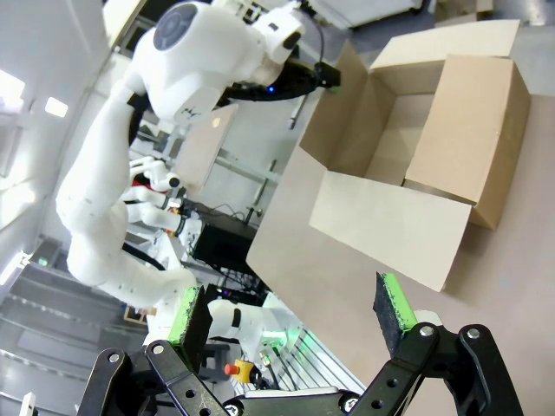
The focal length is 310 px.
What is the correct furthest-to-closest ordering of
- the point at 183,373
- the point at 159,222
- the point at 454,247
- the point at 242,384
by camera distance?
the point at 159,222
the point at 242,384
the point at 454,247
the point at 183,373

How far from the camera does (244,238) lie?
6.777 ft

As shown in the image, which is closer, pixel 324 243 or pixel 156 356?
pixel 156 356

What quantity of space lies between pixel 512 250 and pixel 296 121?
2.849 metres

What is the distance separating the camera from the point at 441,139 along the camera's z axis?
1.341 feet

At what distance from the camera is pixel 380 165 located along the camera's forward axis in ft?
2.197

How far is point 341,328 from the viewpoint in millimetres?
613

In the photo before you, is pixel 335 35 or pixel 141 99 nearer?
pixel 141 99

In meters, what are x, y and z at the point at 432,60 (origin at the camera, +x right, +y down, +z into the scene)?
(0.287, -0.288, 0.488)

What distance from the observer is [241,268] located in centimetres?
210.2

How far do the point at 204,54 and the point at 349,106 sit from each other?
0.379 meters

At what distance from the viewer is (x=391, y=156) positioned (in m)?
0.648

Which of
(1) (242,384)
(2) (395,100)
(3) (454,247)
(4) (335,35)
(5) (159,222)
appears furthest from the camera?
(4) (335,35)

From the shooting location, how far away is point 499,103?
343 mm

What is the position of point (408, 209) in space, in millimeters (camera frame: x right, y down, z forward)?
(197, -8, 447)

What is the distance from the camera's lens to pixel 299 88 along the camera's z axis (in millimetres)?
484

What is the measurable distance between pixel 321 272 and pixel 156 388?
25.48 inches

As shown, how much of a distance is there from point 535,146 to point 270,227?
2.503 feet

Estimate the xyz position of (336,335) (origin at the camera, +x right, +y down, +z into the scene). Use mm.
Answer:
(120, 252, 615)

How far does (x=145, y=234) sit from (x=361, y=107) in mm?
2349

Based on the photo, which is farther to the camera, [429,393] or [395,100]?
[395,100]

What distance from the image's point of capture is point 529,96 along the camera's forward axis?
383mm

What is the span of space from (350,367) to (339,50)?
2.741 m
